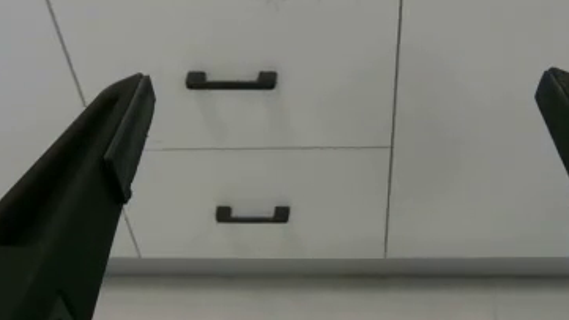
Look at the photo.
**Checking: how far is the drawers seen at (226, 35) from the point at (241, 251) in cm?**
roughly 35.4 centimetres

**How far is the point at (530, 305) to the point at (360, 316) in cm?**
roughly 26.7 centimetres

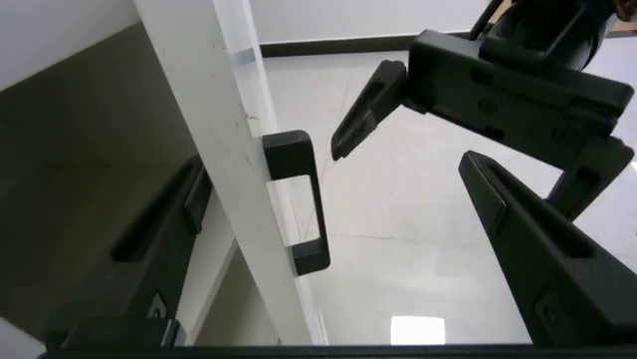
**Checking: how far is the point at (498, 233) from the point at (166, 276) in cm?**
roughly 9.9 centimetres

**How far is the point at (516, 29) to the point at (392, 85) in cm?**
roughly 6.3 centimetres

